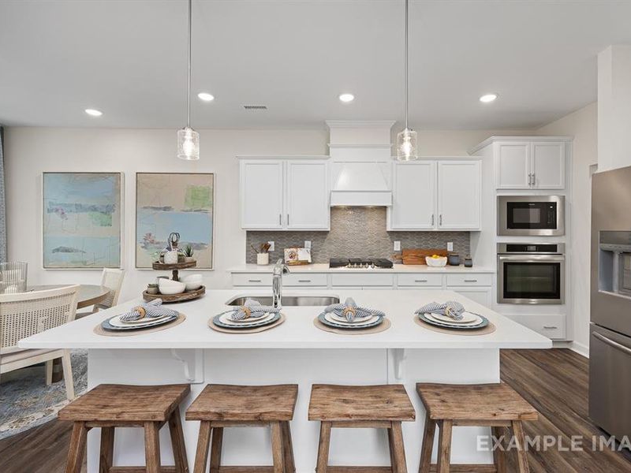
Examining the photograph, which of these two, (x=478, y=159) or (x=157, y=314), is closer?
(x=157, y=314)

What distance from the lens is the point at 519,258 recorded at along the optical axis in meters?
3.54

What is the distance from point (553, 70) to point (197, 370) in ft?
11.1

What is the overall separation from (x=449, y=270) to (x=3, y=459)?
3.83 meters

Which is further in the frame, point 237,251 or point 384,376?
point 237,251

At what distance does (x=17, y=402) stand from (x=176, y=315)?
2.10 m

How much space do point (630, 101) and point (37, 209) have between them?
6.27 metres

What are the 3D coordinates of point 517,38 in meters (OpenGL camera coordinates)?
(1.38, 1.35, -2.18)

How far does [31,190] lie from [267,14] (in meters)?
4.22

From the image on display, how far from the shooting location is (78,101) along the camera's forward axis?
136 inches

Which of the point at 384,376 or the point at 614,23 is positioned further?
the point at 614,23

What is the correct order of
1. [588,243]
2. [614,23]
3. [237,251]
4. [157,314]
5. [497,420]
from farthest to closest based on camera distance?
[237,251] → [588,243] → [614,23] → [157,314] → [497,420]

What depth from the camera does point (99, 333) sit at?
4.74 ft

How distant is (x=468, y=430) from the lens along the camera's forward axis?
1658 mm

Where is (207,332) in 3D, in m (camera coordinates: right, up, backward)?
(-0.47, -0.42, -1.45)

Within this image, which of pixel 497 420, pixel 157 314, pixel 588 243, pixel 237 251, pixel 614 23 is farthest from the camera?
pixel 237 251

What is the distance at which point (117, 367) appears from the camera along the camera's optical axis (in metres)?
1.71

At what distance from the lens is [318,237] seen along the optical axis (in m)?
4.28

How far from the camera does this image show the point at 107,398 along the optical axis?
1.43 m

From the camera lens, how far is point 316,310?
182 centimetres

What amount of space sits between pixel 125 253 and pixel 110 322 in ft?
10.7

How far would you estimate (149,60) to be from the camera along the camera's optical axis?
2.59 m

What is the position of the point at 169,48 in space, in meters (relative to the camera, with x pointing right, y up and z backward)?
(-1.05, 1.36, -2.42)
